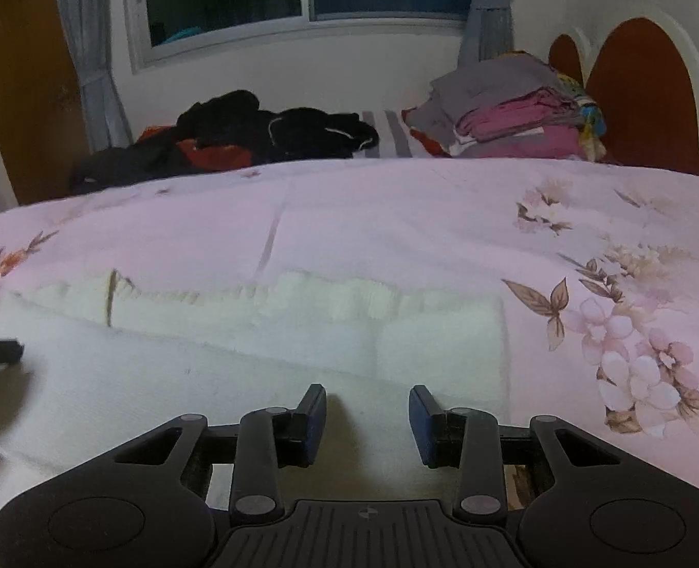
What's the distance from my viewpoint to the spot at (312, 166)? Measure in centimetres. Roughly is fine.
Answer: 41
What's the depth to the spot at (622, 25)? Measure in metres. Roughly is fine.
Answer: 0.84
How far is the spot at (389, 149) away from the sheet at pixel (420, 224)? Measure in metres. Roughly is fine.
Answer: 0.99
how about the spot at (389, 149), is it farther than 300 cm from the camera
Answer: no
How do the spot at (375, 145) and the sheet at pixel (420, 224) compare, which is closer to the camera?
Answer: sheet at pixel (420, 224)
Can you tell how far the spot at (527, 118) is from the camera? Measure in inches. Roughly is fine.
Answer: 41
